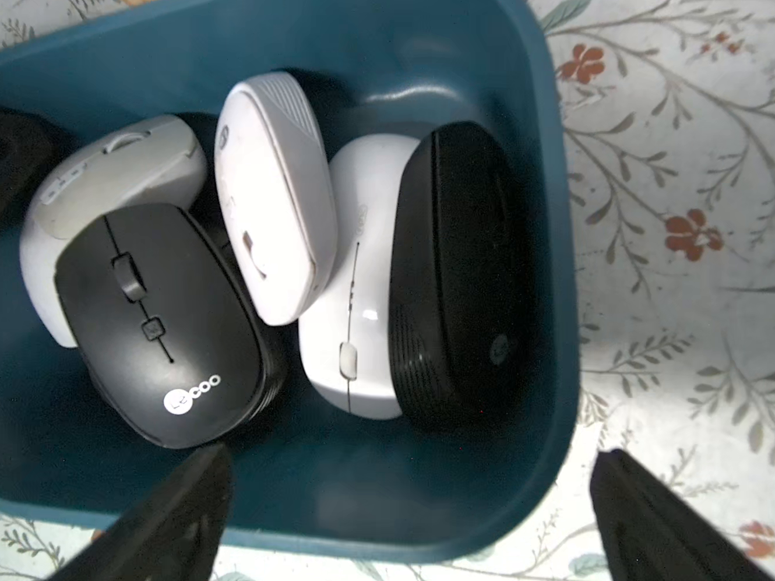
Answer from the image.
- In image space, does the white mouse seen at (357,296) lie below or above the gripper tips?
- In the picture, the white mouse seen at (357,296) is above the gripper tips.
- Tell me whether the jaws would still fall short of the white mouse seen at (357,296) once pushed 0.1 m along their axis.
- no
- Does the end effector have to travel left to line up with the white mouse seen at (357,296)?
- yes
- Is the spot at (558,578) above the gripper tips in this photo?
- No.
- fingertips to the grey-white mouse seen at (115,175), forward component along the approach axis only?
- The grey-white mouse seen at (115,175) is 92 mm ahead.
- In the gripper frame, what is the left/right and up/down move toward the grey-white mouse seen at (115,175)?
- To center the grey-white mouse seen at (115,175) on the tool axis, the gripper moves 123 mm to the left and 40 mm up.
